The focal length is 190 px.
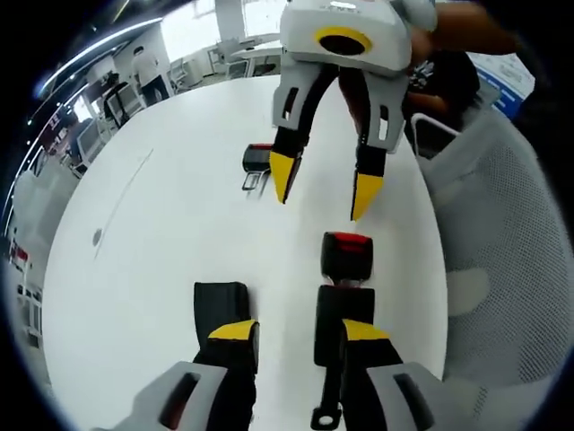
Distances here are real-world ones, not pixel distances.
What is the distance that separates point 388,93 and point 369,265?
0.146 metres

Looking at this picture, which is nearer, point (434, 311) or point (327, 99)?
point (434, 311)

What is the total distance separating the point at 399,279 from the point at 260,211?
0.182 m

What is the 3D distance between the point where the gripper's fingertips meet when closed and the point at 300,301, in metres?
0.064

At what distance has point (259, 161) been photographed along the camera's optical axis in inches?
9.68

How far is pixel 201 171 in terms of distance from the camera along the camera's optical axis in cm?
27.4

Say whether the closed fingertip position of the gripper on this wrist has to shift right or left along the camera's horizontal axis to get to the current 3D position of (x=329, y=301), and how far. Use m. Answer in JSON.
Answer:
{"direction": "right", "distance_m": 0.026}

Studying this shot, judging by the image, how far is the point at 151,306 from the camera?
0.174 meters

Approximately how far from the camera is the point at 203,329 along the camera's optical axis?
0.142 metres

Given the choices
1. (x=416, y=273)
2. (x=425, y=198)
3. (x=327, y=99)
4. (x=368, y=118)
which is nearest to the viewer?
(x=368, y=118)

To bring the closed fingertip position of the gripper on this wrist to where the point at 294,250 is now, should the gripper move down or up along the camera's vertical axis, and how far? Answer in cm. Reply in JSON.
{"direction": "up", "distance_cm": 3.5}

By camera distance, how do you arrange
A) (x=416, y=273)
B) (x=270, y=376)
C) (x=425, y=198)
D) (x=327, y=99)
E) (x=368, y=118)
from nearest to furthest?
(x=368, y=118) < (x=270, y=376) < (x=416, y=273) < (x=425, y=198) < (x=327, y=99)

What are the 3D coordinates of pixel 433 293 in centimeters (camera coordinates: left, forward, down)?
(-16.4, 17.0, 7.6)

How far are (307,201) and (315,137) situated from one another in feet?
0.461

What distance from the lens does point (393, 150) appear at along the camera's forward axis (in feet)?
0.403

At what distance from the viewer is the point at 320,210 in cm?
22.7

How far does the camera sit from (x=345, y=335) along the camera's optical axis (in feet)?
0.275

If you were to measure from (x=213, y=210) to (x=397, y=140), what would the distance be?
22.2 cm

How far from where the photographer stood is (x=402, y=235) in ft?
0.679

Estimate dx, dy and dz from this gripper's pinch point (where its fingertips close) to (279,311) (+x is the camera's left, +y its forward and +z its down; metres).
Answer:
(0.018, 0.059, 0.022)

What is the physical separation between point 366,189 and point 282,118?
8.8 cm

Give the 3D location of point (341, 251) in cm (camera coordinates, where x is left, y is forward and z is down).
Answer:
(-4.4, 17.3, 2.2)

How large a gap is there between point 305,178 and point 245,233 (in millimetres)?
109

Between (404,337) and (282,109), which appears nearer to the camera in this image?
(282,109)

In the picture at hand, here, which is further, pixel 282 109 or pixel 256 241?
pixel 256 241

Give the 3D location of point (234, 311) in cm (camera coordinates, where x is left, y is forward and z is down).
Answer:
(5.2, 15.0, 7.2)

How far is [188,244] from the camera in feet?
0.696
